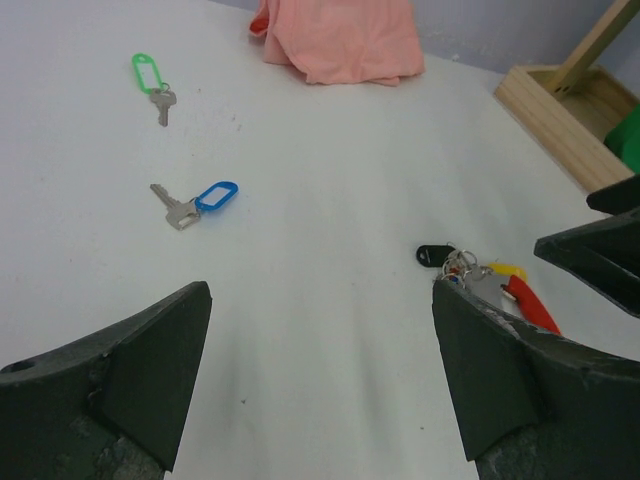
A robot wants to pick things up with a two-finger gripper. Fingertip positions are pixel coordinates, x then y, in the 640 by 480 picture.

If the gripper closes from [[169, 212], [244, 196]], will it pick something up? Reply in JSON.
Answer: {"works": false, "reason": "slips"}

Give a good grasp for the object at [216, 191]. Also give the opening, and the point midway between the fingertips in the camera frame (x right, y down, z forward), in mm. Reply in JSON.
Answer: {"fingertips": [[188, 190], [229, 216]], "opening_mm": 42, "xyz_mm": [-98, -30, 328]}

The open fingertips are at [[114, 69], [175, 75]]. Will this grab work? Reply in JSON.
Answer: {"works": true}

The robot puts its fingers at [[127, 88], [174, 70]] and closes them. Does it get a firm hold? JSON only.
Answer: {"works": false, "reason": "slips"}

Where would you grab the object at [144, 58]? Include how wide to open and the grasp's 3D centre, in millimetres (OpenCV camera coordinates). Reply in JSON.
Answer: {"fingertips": [[111, 73], [177, 71]], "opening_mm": 65, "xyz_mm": [-186, -172, 399]}

